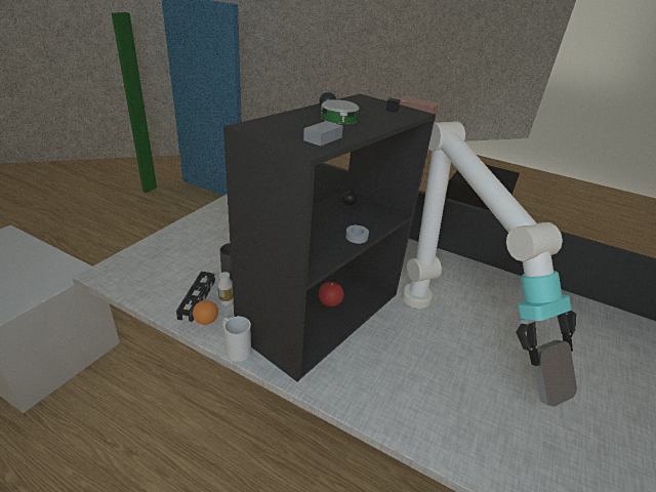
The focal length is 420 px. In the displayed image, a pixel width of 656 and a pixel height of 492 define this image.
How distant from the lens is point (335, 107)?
924 mm

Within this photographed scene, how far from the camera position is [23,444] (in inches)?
69.07

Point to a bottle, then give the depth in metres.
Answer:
(224, 289), 1.256 metres

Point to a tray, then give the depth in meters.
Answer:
(556,373), 0.895 meters

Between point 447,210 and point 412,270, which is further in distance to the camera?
point 447,210

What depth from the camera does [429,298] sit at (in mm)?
1342

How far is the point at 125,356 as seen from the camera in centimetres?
217.8

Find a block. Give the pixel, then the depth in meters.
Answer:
(323, 133), 0.805 meters

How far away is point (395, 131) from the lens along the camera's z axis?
94.3 cm

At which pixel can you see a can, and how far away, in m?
(339, 112), 0.912 m

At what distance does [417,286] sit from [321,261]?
0.452 meters

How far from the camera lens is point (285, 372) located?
1.091 metres

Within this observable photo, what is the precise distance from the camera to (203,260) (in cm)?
146.9

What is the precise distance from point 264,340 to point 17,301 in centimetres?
131.1

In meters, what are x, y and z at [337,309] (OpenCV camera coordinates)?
(0.030, 0.194, 1.297)

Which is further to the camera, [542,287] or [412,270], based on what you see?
[412,270]

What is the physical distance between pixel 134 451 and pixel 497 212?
1722 millimetres

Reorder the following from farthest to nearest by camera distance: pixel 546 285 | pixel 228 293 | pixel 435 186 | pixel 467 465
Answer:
pixel 228 293
pixel 435 186
pixel 467 465
pixel 546 285

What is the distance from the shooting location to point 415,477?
1771mm

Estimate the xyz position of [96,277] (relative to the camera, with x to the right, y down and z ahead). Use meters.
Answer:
(-0.740, 0.100, 1.351)

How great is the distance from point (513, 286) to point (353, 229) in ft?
2.390
